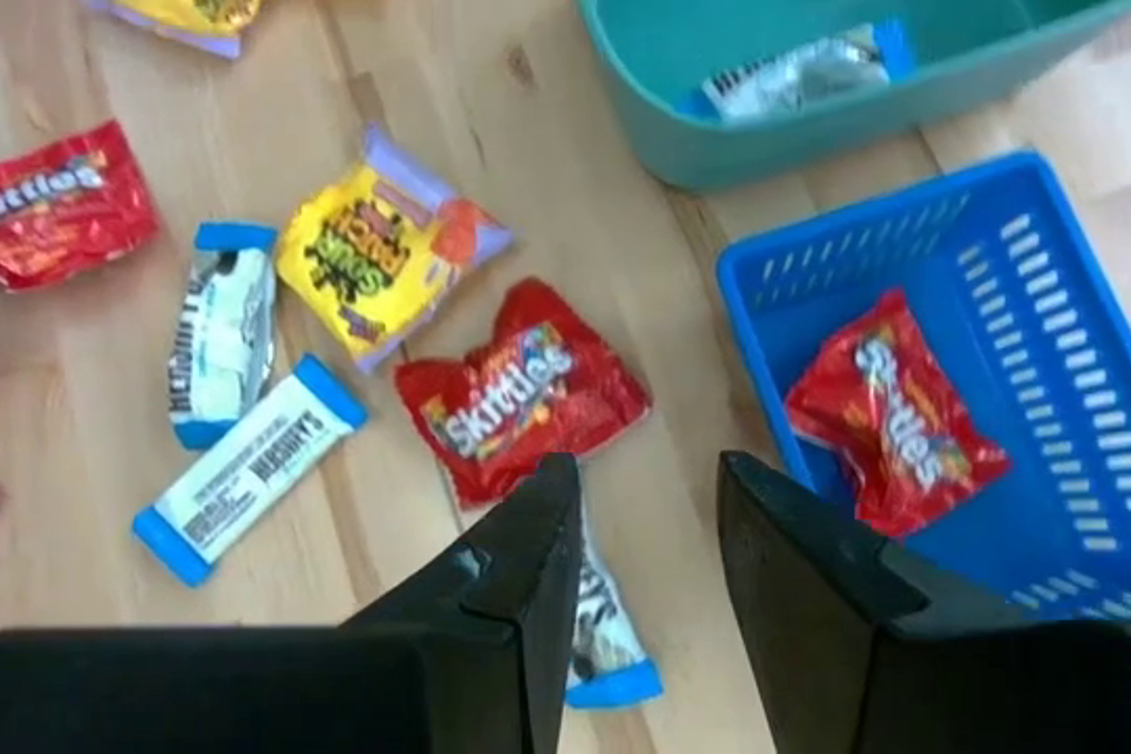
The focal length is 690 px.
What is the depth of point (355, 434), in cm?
26.3
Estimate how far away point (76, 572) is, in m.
0.256
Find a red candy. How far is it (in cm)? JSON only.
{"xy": [541, 394], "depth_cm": 24.6}
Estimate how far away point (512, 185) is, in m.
0.279
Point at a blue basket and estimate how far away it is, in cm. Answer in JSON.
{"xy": [1094, 537], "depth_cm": 23.5}
